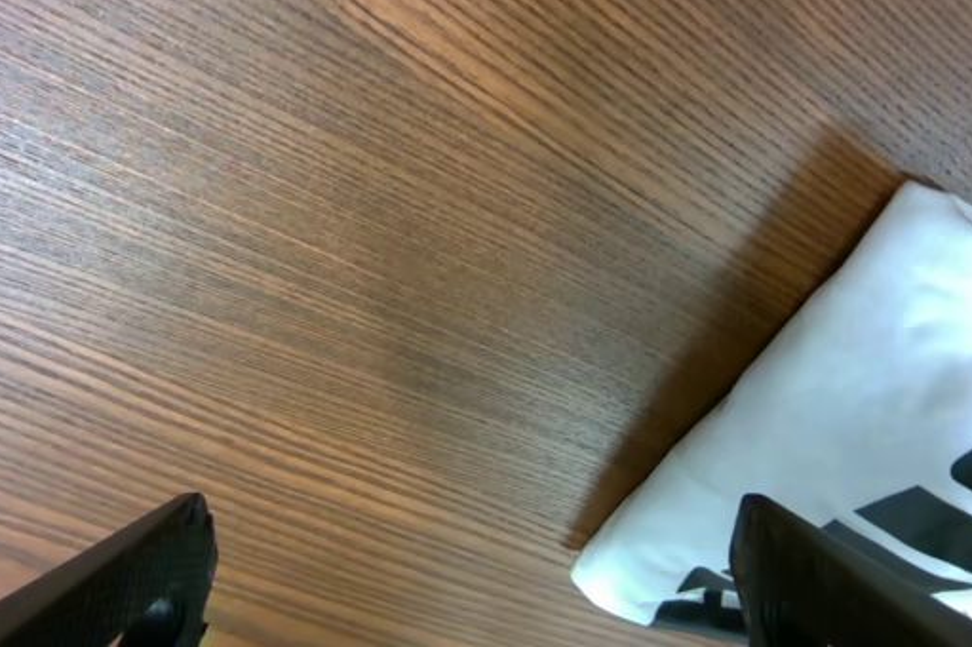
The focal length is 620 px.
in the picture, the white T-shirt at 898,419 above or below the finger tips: above
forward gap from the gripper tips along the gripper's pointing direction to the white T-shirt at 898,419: 81 mm
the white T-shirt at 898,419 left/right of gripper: right
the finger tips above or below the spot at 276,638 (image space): above
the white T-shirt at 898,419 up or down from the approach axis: down
